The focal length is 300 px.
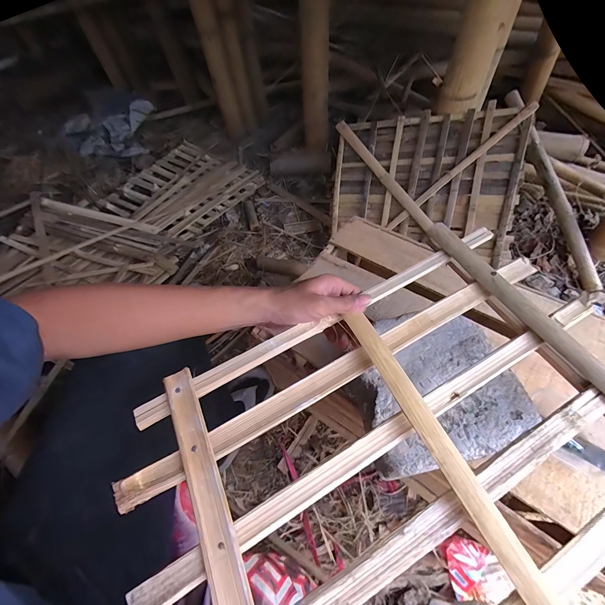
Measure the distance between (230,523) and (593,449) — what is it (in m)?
0.48

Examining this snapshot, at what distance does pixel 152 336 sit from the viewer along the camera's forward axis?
335 mm

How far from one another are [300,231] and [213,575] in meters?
1.06

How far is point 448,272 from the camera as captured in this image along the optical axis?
0.56 metres

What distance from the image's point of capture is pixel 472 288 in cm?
38.2

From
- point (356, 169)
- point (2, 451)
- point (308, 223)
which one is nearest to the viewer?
point (2, 451)

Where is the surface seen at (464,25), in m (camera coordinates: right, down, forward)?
(0.387, -0.660, 0.716)

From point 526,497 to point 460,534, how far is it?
1.125 feet

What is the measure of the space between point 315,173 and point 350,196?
0.44 metres

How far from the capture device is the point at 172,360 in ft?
1.21

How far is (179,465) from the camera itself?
0.26 m

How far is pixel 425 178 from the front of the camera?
892 millimetres

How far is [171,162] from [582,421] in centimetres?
152.9

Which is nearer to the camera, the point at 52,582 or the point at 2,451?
the point at 52,582

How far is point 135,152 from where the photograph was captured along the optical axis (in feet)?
4.48

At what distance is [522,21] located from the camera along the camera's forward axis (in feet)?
3.88

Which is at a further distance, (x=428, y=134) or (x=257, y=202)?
(x=257, y=202)

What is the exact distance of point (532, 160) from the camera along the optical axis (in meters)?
0.99

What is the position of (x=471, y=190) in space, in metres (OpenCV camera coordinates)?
(0.473, -0.313, 0.843)

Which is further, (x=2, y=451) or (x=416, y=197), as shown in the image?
(x=416, y=197)

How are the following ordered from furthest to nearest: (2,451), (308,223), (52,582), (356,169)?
(308,223) > (356,169) > (2,451) > (52,582)

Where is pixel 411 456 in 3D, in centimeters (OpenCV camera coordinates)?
(12.2, 17.2, 33.7)

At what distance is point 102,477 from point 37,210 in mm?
976
